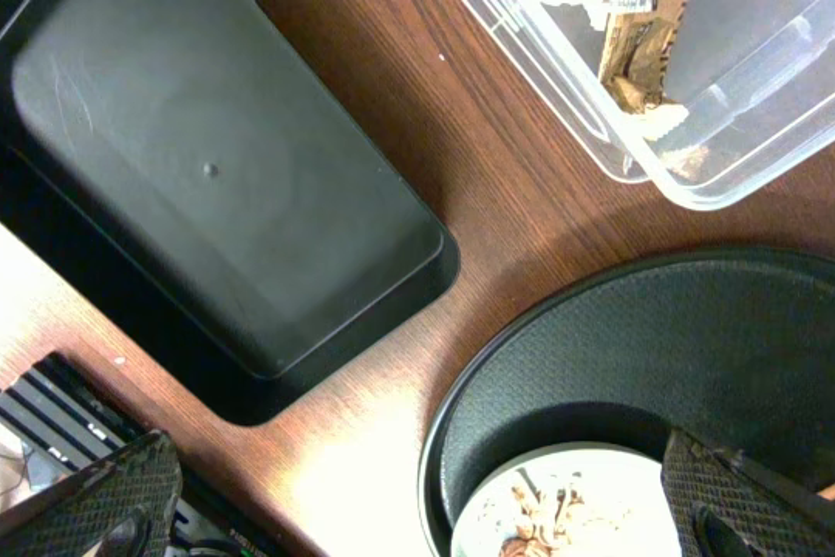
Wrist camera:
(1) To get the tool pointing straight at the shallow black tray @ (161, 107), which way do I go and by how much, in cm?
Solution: 14.9 cm left; 3.5 cm up
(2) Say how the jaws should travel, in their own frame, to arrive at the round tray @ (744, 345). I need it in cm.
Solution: 20.8 cm right; 10.8 cm down; 19.9 cm forward
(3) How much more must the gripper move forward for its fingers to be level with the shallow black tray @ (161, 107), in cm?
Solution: 22.8 cm
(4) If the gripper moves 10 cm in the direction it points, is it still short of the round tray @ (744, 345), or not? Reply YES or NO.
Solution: YES
